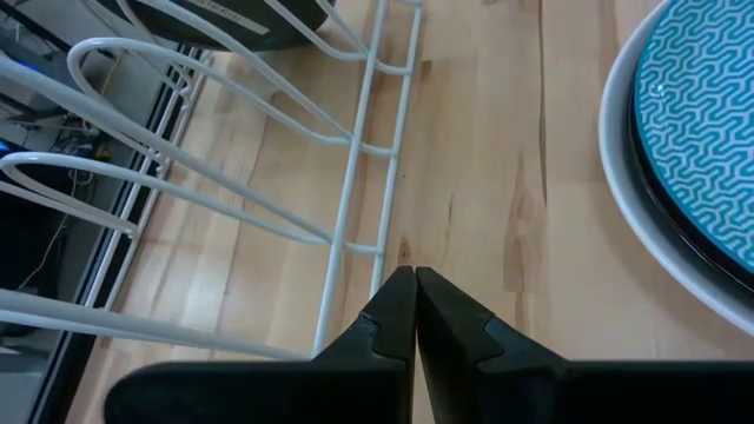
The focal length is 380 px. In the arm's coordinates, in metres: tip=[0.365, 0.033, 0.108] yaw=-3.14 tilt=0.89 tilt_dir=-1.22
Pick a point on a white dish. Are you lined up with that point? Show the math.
White dish: at (719, 293)
Spot straight below the gripper: (483, 340)
Error right in the picture ≈ 0.098 m
Error up in the picture ≈ 0.007 m
Picture right, in the arm's axes = (cos(yaw), sin(yaw)) = (cos(-3.14), sin(-3.14)) = (-1.000, -0.002)
Picture up, in the arm's axes = (-sin(yaw), cos(yaw)) = (0.002, -1.000)
Move = error right × picture right + error up × picture up = 0.098 × (-1.000, -0.002) + 0.007 × (0.002, -1.000) = (-0.098, -0.007) m
New position = tip + move = (0.365, 0.033) + (-0.098, -0.007) = (0.267, 0.026) m
Distance to move = √((-0.098)² + (-0.007)²) = 0.098 m
Lined up (within 0.02 m)? 0.098 ≥ 0.02, so no
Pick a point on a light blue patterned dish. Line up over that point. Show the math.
Light blue patterned dish: at (695, 72)
Spot straight below the gripper: (483, 340)
Error right in the picture ≈ 0.121 m
Error up in the picture ≈ 0.112 m
Picture right, in the arm's axes = (cos(yaw), sin(yaw)) = (cos(-3.14), sin(-3.14)) = (-1.000, -0.002)
Picture up, in the arm's axes = (-sin(yaw), cos(yaw)) = (0.002, -1.000)
Move = error right × picture right + error up × picture up = 0.121 × (-1.000, -0.002) + 0.112 × (0.002, -1.000) = (-0.121, -0.112) m
New position = tip + move = (0.365, 0.033) + (-0.121, -0.112) = (0.244, -0.079) m
Distance to move = √((-0.121)² + (-0.112)²) = 0.165 m
Lined up before the move (within 0.02 m)? 0.165 ≥ 0.02, so no
